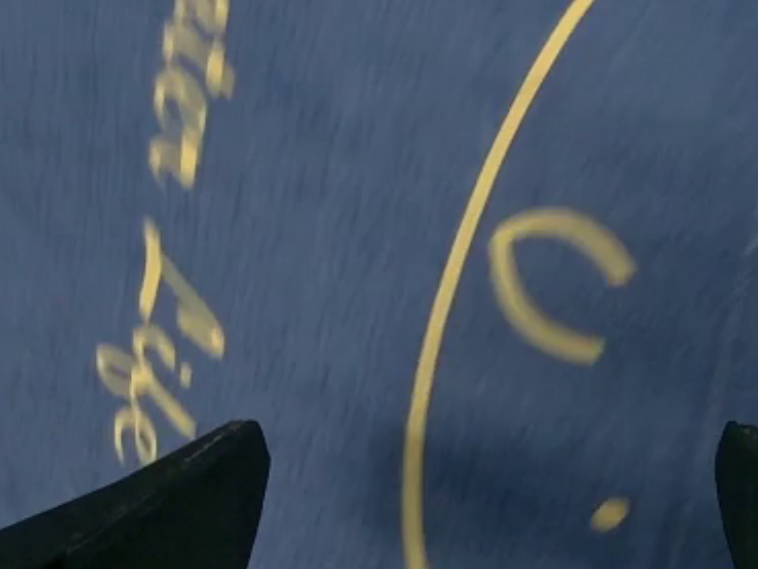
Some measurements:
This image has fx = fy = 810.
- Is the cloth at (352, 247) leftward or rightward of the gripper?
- For the cloth at (352, 247), it's left.
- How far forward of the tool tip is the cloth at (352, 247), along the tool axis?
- It's 2.2 in.
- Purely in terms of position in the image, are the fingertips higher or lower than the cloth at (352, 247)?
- In the image, the fingertips appear lower than the cloth at (352, 247).
